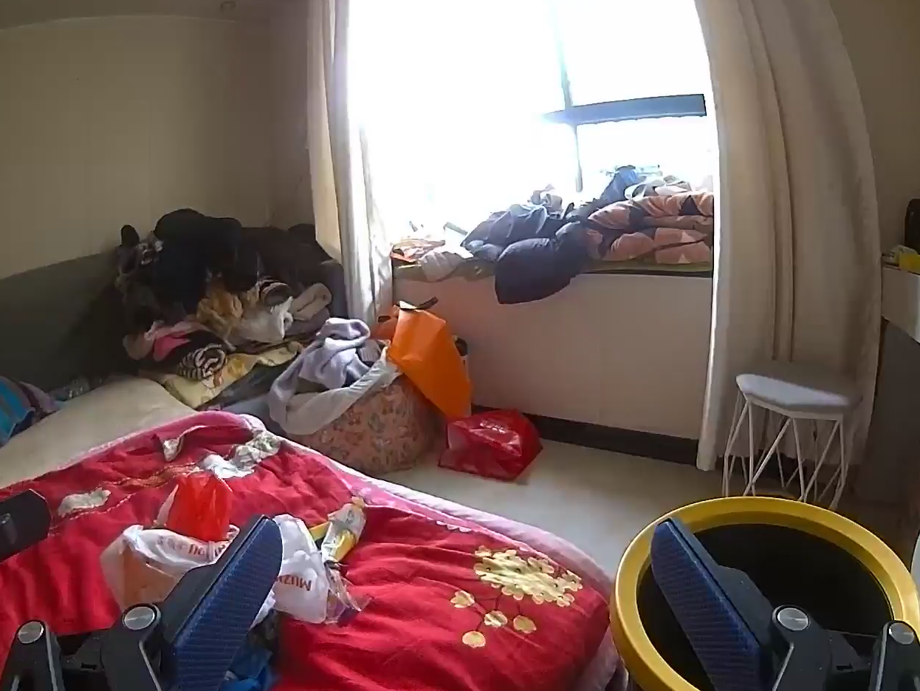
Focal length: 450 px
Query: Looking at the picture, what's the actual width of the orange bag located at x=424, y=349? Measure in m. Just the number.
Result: 0.218
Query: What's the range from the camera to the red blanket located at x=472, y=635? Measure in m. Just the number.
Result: 0.293
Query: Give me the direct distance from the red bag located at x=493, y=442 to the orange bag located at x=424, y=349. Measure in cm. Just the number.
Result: 40.8
